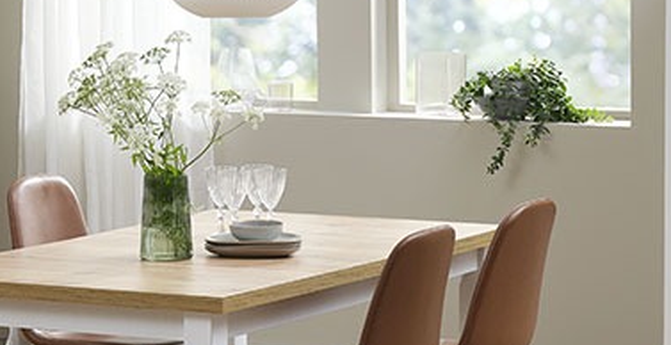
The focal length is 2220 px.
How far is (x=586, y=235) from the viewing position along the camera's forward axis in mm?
7220

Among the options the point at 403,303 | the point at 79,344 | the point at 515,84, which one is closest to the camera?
the point at 403,303

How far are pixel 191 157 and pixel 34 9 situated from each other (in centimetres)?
77

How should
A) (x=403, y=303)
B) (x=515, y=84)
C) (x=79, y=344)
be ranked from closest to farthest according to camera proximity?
(x=403, y=303), (x=79, y=344), (x=515, y=84)

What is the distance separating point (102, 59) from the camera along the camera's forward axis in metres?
5.09

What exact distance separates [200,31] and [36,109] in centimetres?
67

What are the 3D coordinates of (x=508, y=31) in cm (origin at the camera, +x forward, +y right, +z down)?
(743, 57, -47)

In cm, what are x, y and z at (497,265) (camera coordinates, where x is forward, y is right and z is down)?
(511, 37, 21)

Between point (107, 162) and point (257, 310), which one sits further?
point (107, 162)

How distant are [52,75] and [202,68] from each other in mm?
556

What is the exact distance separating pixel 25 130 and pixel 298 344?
48.7 inches

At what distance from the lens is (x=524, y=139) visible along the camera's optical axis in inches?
285

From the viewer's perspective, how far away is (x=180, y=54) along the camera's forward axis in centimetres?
774

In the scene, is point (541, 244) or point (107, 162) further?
point (107, 162)

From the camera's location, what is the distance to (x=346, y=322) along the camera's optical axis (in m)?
7.62

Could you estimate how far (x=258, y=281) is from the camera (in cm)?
470

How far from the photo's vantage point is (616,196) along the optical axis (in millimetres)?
7156

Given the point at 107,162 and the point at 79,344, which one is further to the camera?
the point at 107,162

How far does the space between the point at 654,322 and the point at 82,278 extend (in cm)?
289

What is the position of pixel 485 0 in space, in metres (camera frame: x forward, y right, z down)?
(7.46, 0.50, -0.57)

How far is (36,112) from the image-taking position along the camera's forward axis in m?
7.89

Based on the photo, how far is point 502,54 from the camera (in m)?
7.46

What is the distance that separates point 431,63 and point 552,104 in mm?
491
